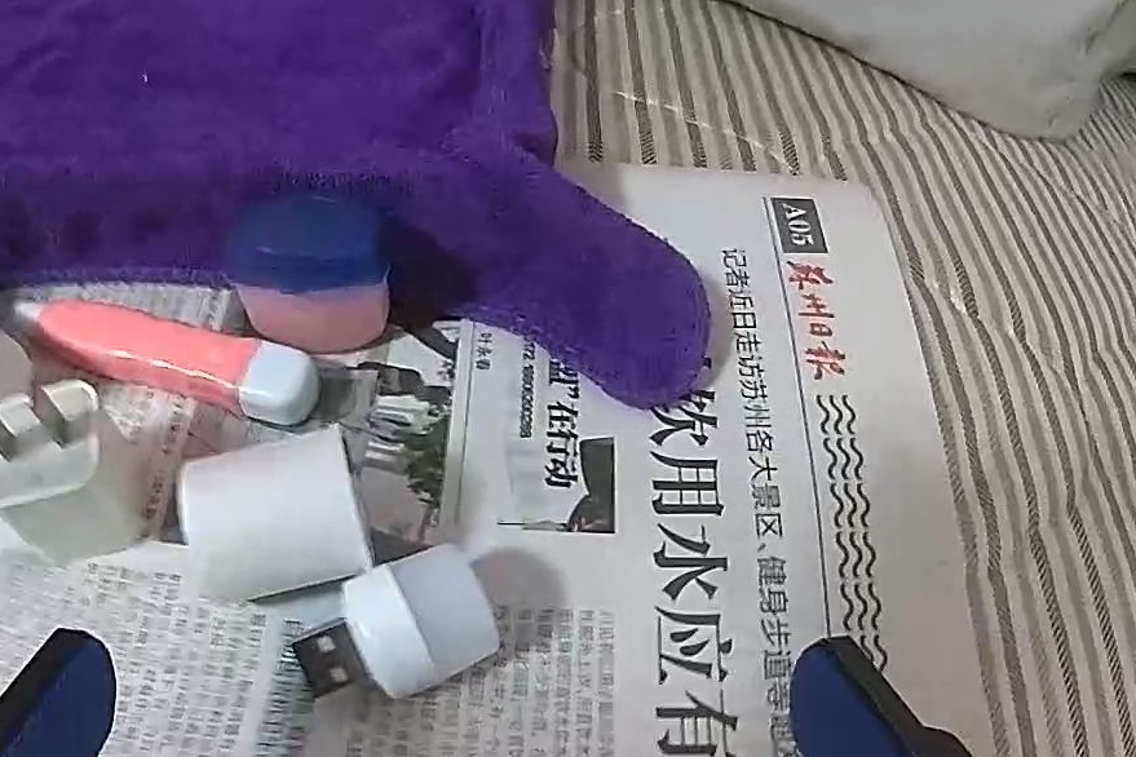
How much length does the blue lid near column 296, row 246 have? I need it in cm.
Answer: 3.3 centimetres
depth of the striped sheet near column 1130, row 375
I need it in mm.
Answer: 179 millimetres
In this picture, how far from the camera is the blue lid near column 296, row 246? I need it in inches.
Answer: 6.3 inches
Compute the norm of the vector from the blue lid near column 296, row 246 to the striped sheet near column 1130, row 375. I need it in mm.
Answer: 243 millimetres
